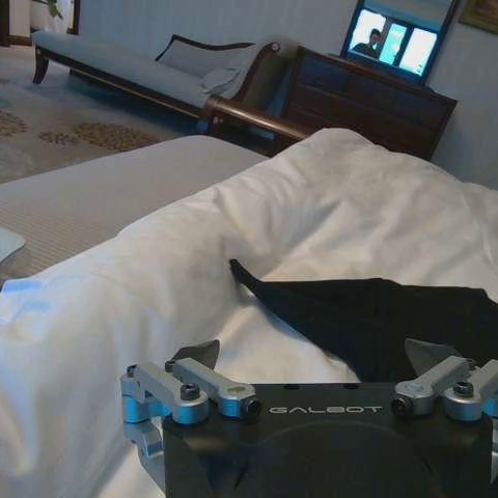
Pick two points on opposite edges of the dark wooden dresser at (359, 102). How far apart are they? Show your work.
True size: about 112.6 cm
Opposite edges: (290, 83), (445, 126)
Apparent size = sqrt((445 - 290)^2 + (126 - 83)^2) = 161 px
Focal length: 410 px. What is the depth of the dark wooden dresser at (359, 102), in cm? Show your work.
Depth = focal length * true size / apparent size = 410 * 112.6 / 161 = 286.7 cm
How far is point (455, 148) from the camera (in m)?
3.294
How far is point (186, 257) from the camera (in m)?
0.356
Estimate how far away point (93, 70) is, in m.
2.981
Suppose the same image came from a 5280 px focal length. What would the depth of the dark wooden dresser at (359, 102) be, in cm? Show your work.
Depth = focal length * true size / apparent size = 5280 * 112.6 / 161 = 3692.7 cm
